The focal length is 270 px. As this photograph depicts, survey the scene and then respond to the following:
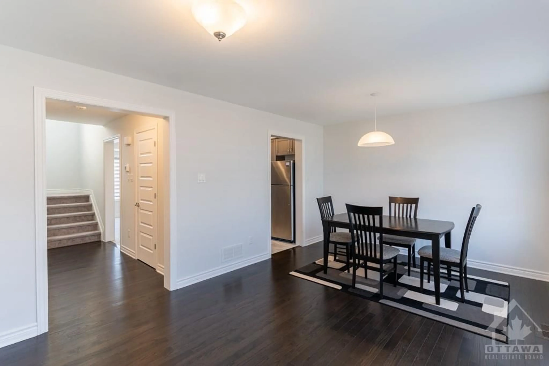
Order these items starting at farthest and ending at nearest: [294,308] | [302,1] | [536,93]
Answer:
[536,93]
[294,308]
[302,1]

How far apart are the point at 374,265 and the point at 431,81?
2535 millimetres

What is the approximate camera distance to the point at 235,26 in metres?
1.53

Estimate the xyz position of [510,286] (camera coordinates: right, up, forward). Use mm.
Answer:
(2829, -1248, 3213)

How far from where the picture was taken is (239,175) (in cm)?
396

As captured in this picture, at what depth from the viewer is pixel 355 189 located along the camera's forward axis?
5148mm

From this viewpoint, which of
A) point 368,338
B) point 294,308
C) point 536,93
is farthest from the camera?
point 536,93

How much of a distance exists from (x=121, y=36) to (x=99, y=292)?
2767mm

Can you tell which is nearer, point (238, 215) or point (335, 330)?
point (335, 330)

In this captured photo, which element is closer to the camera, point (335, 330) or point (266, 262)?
point (335, 330)

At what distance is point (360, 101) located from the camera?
3.75 metres

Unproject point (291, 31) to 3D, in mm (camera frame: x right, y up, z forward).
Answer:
(125, 1090, 1923)

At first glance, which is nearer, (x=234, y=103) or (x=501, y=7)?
(x=501, y=7)

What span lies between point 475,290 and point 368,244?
1.30 metres

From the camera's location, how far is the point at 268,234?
14.5 feet

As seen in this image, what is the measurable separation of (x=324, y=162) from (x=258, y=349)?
4.10 meters

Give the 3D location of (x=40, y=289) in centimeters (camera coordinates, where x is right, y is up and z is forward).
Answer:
(-200, -91, 228)

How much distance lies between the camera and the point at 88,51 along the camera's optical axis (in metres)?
2.22

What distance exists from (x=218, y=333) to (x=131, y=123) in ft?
11.9

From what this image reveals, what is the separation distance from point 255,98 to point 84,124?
456cm

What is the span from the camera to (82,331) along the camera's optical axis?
7.64 ft

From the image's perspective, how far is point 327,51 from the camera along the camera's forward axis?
2238 mm

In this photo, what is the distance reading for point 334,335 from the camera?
7.48ft
